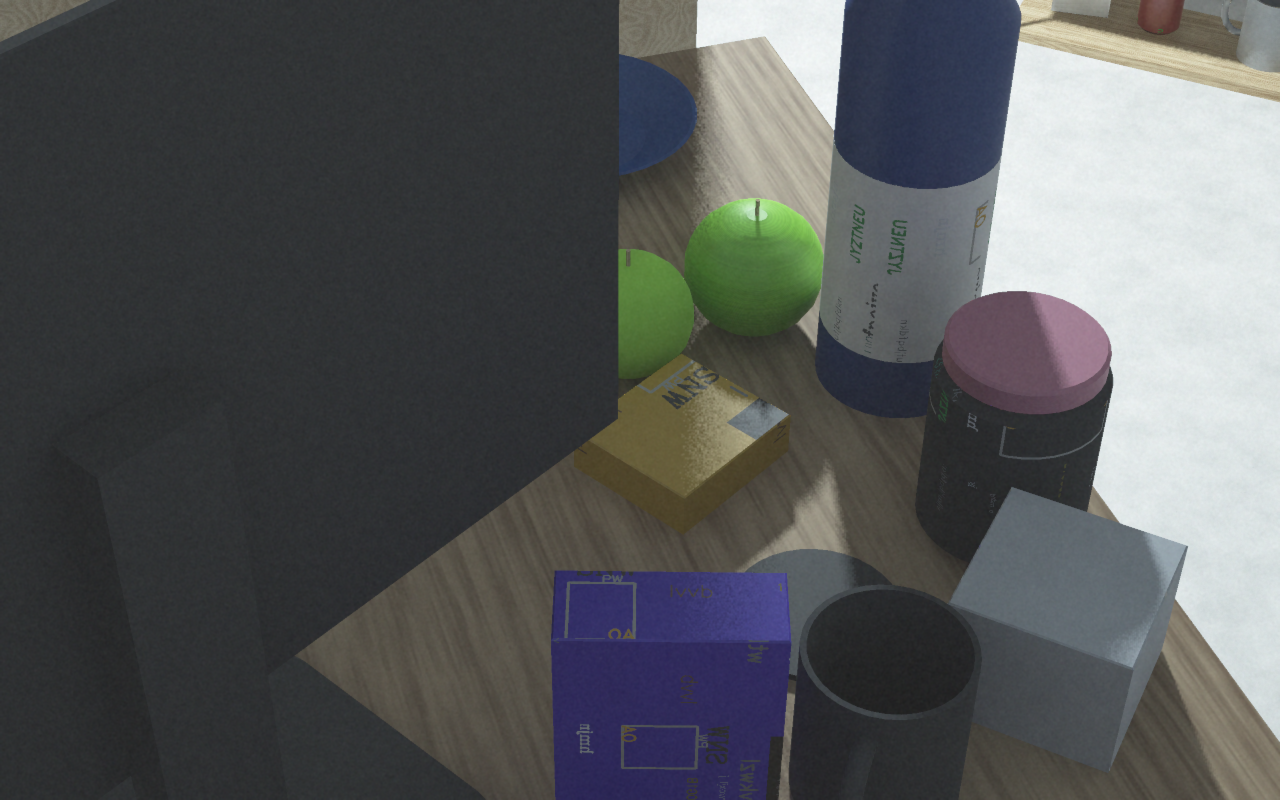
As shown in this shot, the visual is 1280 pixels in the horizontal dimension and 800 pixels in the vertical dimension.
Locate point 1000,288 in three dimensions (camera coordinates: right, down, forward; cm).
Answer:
(46.3, -14.3, 267.5)

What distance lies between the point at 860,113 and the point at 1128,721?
32.5 cm

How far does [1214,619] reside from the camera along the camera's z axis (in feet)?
7.34

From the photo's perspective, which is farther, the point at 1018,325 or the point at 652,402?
the point at 652,402

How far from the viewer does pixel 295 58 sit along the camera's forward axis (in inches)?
28.64

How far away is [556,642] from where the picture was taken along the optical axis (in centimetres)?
81.3

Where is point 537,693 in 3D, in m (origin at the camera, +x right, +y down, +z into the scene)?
(-0.049, 0.141, 1.004)

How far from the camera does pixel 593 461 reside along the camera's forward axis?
3.640 ft

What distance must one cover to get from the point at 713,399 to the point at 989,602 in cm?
23.2

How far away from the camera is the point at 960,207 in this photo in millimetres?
1070

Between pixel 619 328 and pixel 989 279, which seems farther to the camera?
pixel 989 279

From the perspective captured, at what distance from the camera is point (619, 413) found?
1118mm

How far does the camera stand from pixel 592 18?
0.85 metres

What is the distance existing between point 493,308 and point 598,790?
0.21 metres

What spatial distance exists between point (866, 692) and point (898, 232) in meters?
0.24

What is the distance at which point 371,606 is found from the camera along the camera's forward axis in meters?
1.05

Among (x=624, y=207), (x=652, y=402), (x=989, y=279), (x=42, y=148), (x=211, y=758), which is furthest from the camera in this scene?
(x=989, y=279)

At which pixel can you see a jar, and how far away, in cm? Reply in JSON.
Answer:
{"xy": [1011, 413], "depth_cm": 100.0}
